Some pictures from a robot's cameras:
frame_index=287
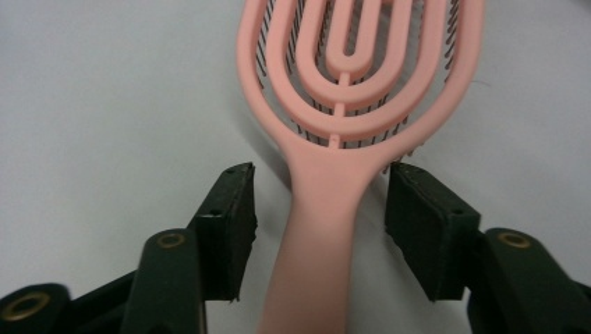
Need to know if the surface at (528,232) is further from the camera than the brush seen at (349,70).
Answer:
Yes.
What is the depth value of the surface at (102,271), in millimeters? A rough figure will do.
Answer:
Around 111mm.
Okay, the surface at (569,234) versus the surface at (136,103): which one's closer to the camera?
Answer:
The surface at (569,234).
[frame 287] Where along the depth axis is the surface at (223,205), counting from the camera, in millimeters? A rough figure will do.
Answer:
Around 72mm.
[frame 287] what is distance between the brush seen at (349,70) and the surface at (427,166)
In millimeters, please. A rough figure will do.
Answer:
Around 54mm.
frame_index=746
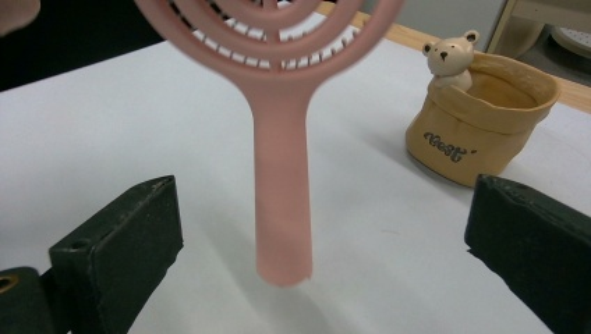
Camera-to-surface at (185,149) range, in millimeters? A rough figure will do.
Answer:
Around 292mm.
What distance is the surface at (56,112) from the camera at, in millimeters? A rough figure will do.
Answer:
Around 350mm.
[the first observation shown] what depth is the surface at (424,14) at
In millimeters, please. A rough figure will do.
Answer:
Around 93mm.
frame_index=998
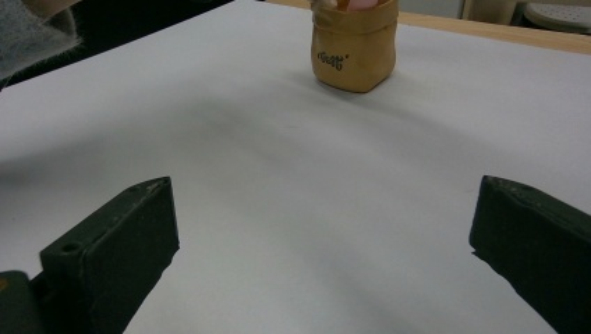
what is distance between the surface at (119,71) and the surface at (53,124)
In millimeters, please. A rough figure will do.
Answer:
Around 134mm.
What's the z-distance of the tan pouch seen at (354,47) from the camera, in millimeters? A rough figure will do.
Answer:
Around 266mm.
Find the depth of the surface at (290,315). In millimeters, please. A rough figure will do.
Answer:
Around 153mm.
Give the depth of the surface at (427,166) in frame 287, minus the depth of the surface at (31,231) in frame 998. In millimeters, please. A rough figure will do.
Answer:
-116mm.
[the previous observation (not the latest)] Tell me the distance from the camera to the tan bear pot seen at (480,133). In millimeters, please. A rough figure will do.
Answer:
Around 202mm.
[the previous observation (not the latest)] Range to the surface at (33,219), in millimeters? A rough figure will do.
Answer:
Around 242mm.
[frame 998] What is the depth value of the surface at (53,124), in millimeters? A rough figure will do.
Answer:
Around 356mm.
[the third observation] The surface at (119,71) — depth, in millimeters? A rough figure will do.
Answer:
Around 450mm.
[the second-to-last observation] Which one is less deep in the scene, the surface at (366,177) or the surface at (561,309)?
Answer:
The surface at (561,309).
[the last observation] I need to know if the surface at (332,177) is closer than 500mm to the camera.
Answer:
Yes.
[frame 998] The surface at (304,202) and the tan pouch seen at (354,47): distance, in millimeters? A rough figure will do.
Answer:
Around 149mm.
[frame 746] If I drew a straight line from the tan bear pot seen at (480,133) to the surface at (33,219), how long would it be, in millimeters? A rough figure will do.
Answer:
Around 343mm.
